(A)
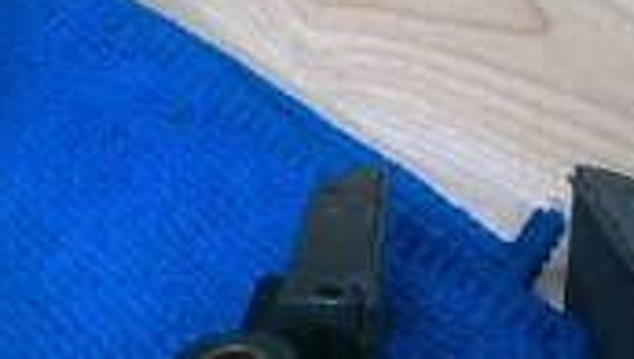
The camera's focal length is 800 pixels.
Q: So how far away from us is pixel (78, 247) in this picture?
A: Around 10.7 cm
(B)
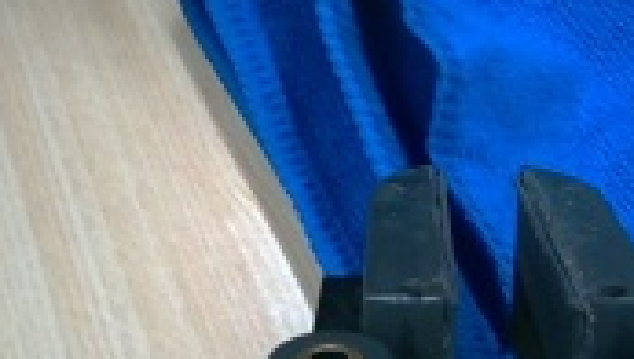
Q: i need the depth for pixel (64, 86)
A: Around 19.2 cm
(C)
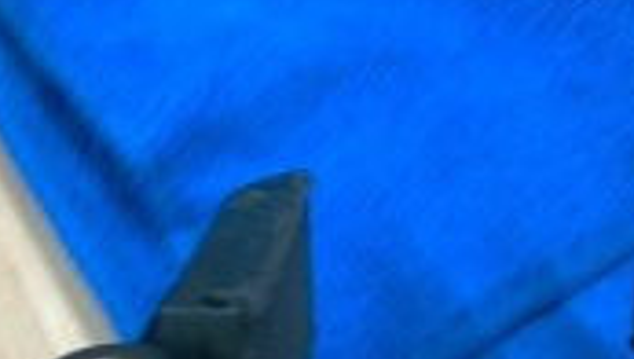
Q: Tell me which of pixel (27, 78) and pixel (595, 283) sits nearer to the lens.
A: Pixel (595, 283)
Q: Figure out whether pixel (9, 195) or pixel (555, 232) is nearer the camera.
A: Pixel (555, 232)
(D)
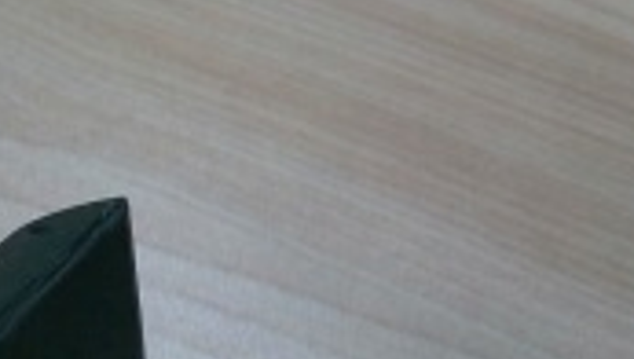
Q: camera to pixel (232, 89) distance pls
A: Around 17.5 cm
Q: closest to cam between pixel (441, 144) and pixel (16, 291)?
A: Pixel (16, 291)
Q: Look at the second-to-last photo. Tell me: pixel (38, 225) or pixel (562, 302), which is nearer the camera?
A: Pixel (562, 302)
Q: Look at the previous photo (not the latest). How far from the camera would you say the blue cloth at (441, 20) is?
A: Around 14.8 cm
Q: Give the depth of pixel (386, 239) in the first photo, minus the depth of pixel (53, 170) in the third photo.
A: -4.8 cm
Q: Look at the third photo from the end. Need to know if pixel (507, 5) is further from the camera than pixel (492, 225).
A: Yep
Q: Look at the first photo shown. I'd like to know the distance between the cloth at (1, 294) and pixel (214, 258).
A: Around 2.8 cm
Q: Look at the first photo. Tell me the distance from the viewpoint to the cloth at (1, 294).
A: Around 10.7 cm
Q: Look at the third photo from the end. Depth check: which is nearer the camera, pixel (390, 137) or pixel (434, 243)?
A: Pixel (434, 243)
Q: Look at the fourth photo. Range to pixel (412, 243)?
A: Around 14.9 cm
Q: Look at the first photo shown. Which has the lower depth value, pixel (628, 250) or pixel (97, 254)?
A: Pixel (628, 250)
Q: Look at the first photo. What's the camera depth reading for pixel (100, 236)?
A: Around 10.7 cm
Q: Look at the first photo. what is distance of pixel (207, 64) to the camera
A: Around 12.1 cm
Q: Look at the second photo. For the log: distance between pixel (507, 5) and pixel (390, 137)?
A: Around 5.5 cm
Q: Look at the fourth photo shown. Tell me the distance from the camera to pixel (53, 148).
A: Around 17.2 cm
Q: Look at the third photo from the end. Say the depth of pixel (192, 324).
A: Around 15.6 cm
